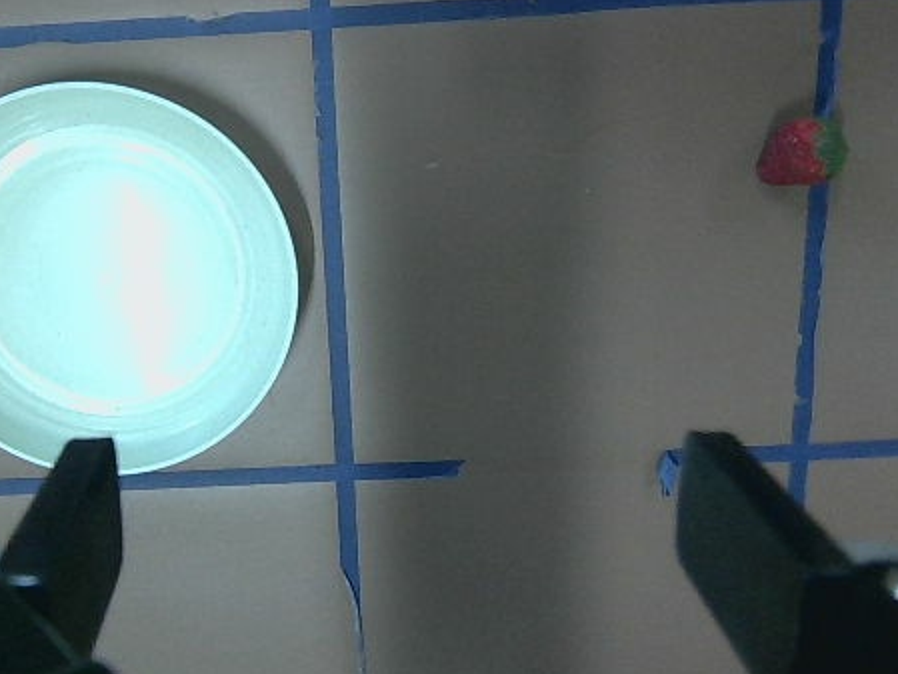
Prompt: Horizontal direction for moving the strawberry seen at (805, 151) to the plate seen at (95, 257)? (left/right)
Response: left

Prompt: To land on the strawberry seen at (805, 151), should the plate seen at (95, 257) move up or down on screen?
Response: up

